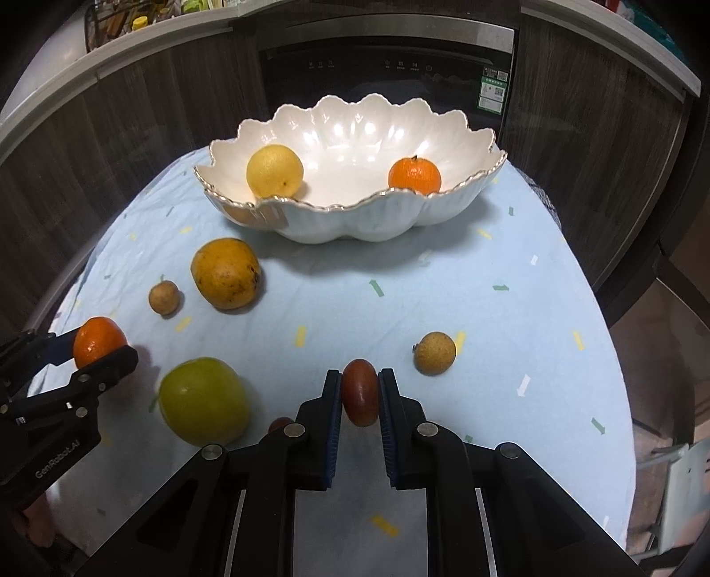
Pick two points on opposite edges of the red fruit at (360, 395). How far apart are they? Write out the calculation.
Physical span: about 3.0 cm
Edges: (360, 358), (360, 427)
Span in the image = 427 - 358 = 69 px
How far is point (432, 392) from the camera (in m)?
0.142
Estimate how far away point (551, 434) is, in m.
0.118
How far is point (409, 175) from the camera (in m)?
0.211
